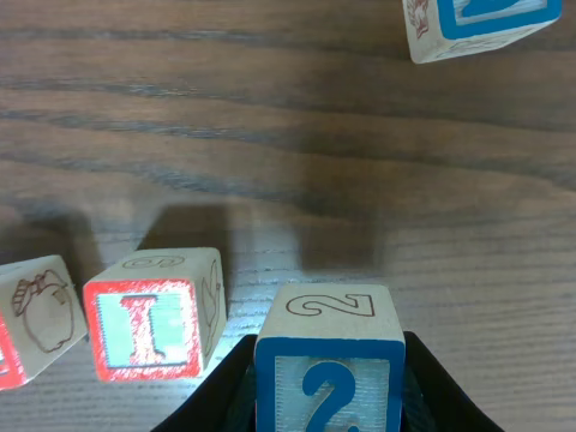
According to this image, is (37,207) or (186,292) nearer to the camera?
(186,292)

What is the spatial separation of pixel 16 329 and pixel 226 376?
7.7cm

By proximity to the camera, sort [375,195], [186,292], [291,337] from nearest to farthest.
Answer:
[291,337] → [186,292] → [375,195]

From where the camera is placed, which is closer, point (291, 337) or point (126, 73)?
point (291, 337)

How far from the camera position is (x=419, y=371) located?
0.232 ft

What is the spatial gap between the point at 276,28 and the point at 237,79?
0.020 metres

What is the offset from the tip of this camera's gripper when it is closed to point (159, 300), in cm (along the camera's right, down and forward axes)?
(-4.2, -1.1, 1.2)

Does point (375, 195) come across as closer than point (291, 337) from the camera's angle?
No

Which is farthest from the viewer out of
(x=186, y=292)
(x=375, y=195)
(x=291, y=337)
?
(x=375, y=195)

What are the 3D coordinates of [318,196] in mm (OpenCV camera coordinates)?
(10, -7, 129)

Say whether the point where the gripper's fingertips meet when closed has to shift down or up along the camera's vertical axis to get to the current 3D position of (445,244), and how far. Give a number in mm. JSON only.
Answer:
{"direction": "up", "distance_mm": 24}

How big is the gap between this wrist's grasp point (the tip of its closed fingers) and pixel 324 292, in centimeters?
1.5

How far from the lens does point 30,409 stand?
152 millimetres

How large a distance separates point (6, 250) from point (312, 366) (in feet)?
0.394

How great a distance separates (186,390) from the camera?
0.146 metres

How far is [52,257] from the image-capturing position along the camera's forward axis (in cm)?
13.5

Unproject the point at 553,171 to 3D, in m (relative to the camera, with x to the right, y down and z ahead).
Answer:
(0.089, -0.015, 0.122)

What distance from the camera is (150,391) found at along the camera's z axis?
0.483 ft

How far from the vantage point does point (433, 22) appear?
92 mm

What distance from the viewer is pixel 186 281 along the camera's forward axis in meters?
0.106

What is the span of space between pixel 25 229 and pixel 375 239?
0.117 meters

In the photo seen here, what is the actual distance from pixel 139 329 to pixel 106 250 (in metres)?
0.040

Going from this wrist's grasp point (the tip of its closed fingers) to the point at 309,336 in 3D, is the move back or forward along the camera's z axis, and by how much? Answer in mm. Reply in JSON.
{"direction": "back", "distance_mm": 21}

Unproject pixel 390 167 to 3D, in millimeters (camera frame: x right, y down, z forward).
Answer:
(34, -16, 125)

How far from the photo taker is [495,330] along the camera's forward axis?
13.4cm

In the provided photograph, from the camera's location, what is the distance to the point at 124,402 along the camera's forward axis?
0.488 ft

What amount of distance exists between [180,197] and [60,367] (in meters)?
0.078
